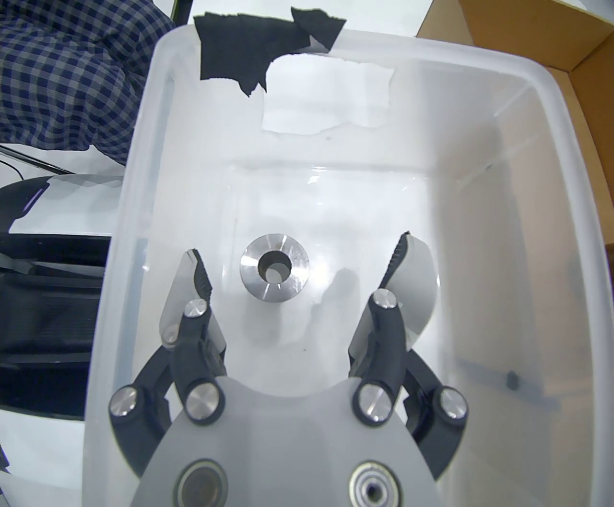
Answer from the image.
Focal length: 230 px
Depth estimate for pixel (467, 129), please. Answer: It's roughly 14.3 centimeters from the lens.
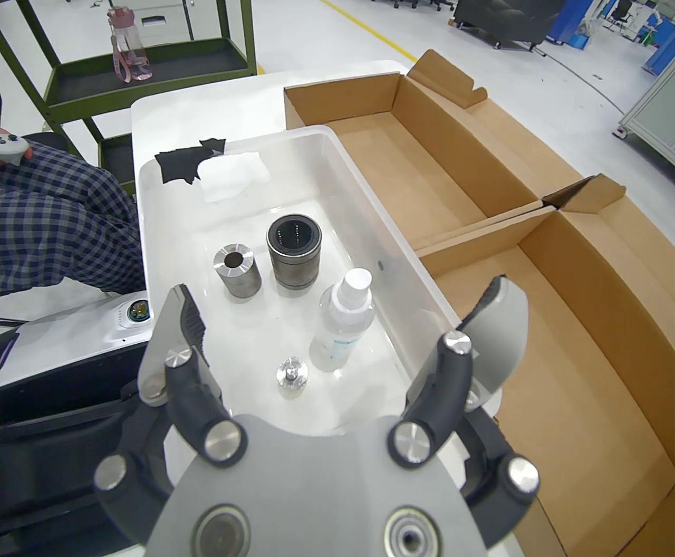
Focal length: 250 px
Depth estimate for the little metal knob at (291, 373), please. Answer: It's roughly 22.2 centimeters from the lens.
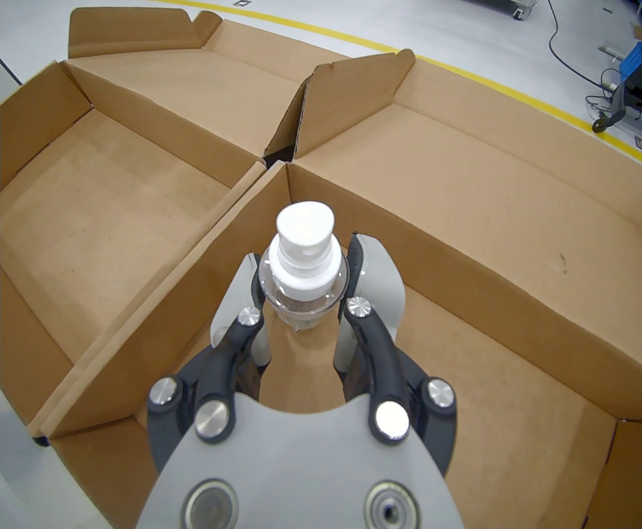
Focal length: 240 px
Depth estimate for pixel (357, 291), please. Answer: It's roughly 9.9 centimeters from the lens.
